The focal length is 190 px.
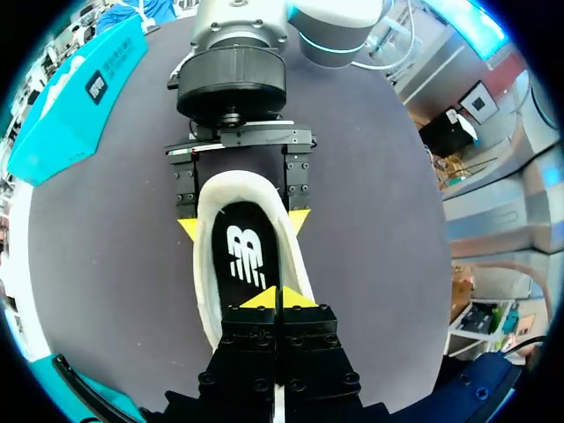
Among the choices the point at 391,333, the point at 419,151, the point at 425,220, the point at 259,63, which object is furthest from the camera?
the point at 419,151

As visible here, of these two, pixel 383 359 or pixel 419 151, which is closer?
pixel 383 359

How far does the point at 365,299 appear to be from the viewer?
0.694 ft

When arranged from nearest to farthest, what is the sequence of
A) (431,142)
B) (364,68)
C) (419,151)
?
(419,151), (364,68), (431,142)

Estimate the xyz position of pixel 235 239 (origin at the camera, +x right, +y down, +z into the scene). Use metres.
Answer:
(-0.040, 0.021, 0.164)

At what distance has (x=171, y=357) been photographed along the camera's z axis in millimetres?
152

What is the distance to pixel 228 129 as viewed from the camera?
135mm

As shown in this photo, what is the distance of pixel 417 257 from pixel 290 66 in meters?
0.417

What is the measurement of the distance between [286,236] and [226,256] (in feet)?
0.248

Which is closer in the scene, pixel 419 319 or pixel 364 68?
pixel 419 319

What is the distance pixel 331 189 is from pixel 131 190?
0.872 feet

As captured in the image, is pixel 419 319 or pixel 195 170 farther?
pixel 419 319

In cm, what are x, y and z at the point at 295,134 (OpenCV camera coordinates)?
(1.2, -6.7, 14.3)

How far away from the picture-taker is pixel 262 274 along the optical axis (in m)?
0.163

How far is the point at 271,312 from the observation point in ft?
0.274

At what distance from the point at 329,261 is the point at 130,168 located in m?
0.292

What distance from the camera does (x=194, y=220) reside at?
0.156 metres

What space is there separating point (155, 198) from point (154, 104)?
17.6 centimetres

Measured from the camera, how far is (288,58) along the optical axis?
0.936 ft

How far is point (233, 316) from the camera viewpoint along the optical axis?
7.8 cm

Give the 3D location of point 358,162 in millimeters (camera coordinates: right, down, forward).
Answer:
(115, -79, 251)

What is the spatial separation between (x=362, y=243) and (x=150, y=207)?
27.4 centimetres

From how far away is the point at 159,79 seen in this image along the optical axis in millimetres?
228
